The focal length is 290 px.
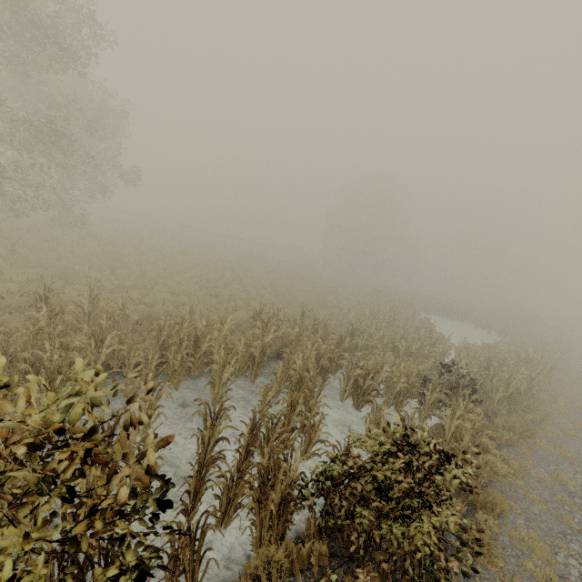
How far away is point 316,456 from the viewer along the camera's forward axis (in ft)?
24.3

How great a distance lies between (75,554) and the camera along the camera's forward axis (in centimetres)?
314

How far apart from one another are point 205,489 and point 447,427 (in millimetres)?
6492

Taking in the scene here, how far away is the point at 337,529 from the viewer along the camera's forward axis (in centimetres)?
480

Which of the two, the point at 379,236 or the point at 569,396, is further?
the point at 379,236

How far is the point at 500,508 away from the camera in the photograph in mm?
6270

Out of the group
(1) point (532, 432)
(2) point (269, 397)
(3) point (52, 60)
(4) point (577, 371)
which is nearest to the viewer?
(2) point (269, 397)

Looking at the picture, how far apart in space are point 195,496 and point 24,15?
16.7m

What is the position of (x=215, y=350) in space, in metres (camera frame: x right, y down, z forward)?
(-2.32, 1.85, 9.02)

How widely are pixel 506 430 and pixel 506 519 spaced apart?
14.9 feet

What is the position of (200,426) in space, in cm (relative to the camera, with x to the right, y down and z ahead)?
(-225, 338, 724)

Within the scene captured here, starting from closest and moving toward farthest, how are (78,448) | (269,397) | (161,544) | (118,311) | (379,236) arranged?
(78,448), (161,544), (269,397), (118,311), (379,236)

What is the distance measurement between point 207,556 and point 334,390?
22.5 feet

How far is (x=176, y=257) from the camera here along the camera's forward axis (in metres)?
23.5

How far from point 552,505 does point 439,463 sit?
6.28 meters

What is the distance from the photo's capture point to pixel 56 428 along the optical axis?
1.99 metres

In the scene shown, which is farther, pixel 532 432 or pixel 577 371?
pixel 577 371

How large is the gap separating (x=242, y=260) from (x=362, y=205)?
930 inches

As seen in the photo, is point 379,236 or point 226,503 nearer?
point 226,503

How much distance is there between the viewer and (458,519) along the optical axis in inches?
158

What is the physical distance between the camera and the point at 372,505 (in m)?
3.92
